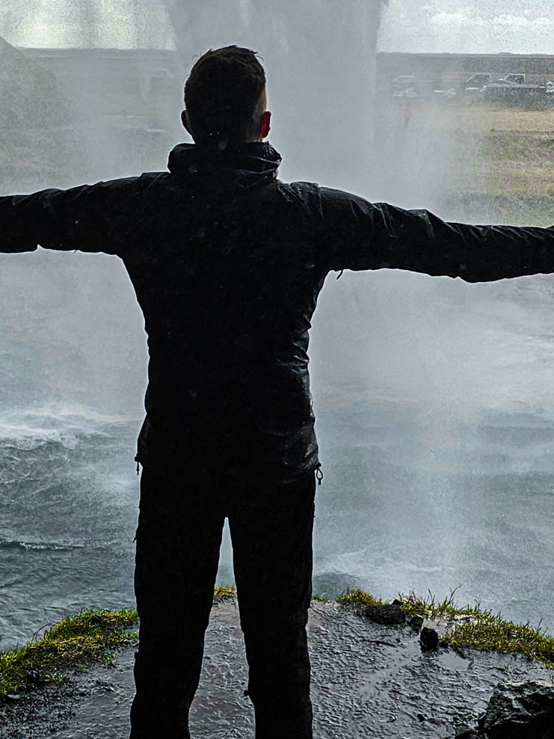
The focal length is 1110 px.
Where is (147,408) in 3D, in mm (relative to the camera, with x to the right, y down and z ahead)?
(-505, 150, 4342)

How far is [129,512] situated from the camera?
540 inches

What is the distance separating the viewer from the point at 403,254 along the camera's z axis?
424cm

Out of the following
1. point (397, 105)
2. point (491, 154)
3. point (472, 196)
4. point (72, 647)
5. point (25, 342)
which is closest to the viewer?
point (72, 647)

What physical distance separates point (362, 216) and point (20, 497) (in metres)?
10.7

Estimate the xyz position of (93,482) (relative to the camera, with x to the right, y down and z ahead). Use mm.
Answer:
(-2393, 1453, 14590)

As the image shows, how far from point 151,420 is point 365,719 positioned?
2.76 meters

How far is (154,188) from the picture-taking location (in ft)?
14.1

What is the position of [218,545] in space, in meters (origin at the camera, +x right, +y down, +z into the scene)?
(-0.24, 0.70, 4.55)

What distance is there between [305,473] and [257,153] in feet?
4.12

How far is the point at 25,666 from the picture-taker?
707 centimetres

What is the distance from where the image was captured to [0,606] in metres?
11.2

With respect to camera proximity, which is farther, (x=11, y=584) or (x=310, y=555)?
(x=11, y=584)

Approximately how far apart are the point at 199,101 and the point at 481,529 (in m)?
10.4

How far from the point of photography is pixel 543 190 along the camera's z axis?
5986cm

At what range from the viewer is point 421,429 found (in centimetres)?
1754

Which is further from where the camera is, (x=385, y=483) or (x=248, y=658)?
(x=385, y=483)

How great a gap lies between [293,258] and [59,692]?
366 centimetres

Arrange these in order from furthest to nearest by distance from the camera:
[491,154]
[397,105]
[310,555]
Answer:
[491,154] → [397,105] → [310,555]

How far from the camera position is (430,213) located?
4.48 m

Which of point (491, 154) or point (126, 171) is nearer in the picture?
point (126, 171)

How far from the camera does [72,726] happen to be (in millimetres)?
6282

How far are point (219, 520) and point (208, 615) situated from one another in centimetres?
41
